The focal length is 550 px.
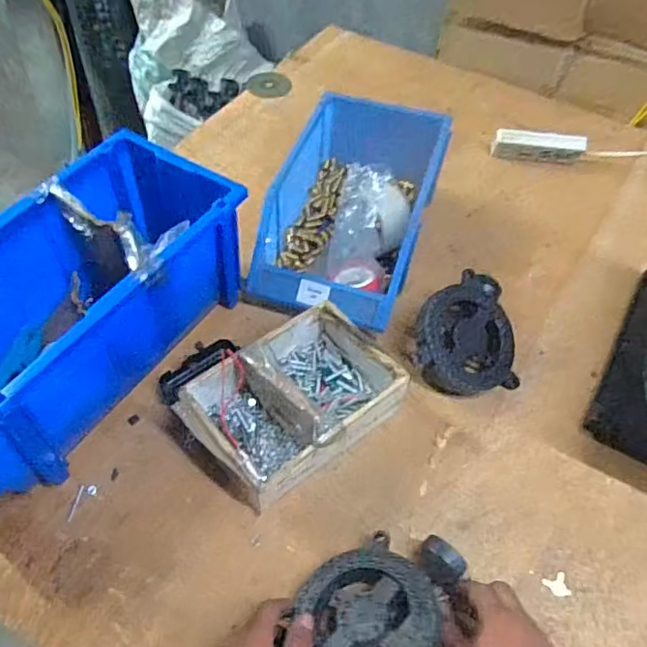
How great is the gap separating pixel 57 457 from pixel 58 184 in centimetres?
31.9

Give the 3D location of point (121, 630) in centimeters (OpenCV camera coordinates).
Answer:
(-19.9, 30.3, 50.4)

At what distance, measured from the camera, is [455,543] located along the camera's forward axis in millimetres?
591

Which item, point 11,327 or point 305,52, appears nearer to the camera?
point 11,327

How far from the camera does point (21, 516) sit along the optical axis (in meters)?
0.559

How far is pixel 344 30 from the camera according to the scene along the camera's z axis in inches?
49.51

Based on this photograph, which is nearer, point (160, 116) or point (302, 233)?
point (302, 233)

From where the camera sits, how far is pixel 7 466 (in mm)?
512

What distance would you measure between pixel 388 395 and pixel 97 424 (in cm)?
34.6

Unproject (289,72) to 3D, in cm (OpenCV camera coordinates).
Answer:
(-7.2, -49.4, 115.3)

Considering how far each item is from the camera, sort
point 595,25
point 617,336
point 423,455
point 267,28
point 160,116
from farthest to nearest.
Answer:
point 267,28 > point 160,116 > point 595,25 > point 617,336 > point 423,455

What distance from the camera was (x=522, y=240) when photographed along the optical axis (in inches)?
35.23

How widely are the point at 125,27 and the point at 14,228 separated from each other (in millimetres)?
1013

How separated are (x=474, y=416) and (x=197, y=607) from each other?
0.389 meters

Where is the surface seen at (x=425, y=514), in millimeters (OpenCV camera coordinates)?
(111, 211, 605)

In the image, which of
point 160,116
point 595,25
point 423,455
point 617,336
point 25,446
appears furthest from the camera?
point 160,116

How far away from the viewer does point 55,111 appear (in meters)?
1.787

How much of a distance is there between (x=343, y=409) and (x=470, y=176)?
505 mm

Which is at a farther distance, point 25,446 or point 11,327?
point 11,327

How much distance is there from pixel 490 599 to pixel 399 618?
0.087 meters

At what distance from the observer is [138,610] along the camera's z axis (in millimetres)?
517

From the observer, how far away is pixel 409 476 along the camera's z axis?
0.629 m

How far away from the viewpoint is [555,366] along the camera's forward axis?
0.744 meters
